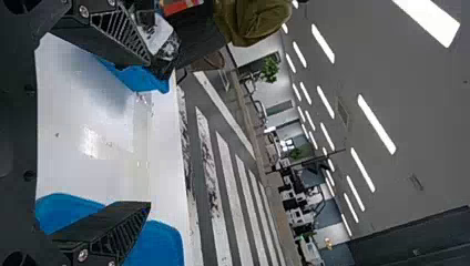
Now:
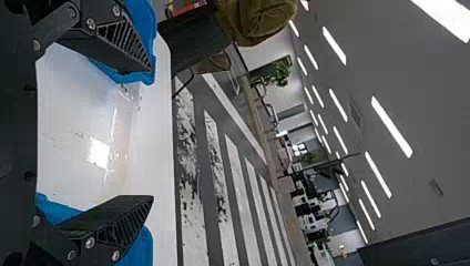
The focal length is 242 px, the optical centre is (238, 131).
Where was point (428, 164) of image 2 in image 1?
[410, 160]
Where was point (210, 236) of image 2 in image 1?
[203, 232]
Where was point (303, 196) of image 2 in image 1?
[290, 191]
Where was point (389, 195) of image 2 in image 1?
[373, 190]
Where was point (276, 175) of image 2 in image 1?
[264, 170]
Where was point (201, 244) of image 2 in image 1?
[195, 240]
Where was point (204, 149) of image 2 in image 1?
[196, 146]
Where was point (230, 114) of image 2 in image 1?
[220, 111]
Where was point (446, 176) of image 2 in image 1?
[425, 172]
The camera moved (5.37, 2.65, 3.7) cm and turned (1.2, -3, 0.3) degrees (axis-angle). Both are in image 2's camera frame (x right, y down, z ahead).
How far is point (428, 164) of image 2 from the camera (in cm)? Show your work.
Match in image 1: (410, 160)
Lens distortion: small
Without the rotation = (410, 160) rotated by (-1.2, 3, -0.3) degrees = (431, 165)
Disparity in x = 431 - 428 = 3 px, too small to triangulate
Depth by eye ≈ 353.2 cm
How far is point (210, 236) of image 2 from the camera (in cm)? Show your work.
Match in image 1: (203, 232)
Lens distortion: small
Without the rotation = (203, 232) rotated by (-1.2, 3, -0.3) degrees = (216, 238)
Disparity in x = 216 - 210 = 6 px, too small to triangulate
Depth by eye ≈ 229.8 cm
